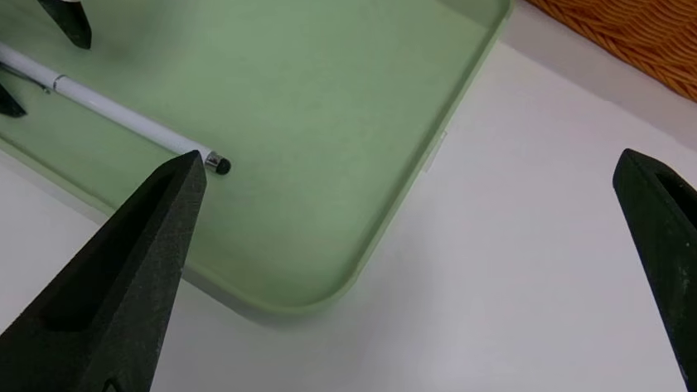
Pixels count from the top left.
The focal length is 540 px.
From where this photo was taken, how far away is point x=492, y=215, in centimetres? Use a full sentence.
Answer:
From the look of it, point x=492, y=215 is 27.8 cm from the camera.
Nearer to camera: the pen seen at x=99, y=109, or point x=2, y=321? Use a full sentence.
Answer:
Of the pen seen at x=99, y=109 and point x=2, y=321, nearest the camera position is point x=2, y=321.
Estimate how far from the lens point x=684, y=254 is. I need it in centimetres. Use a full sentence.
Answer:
Looking through the camera, point x=684, y=254 is about 8.7 cm away.
